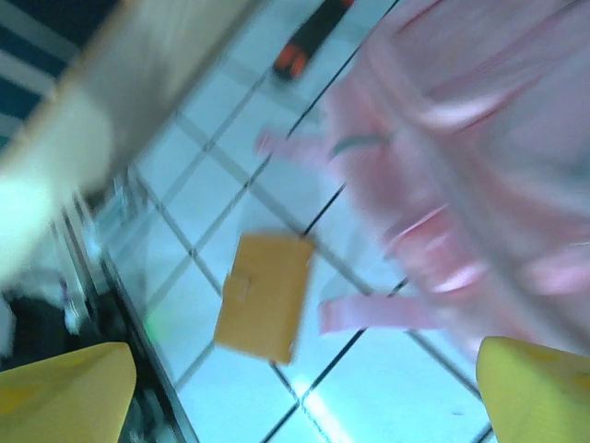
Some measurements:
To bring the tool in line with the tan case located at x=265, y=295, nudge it left.
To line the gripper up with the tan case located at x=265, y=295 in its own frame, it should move 2.8 centimeters left and 12.1 centimeters down.
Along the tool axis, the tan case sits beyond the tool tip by 18.4 centimeters.
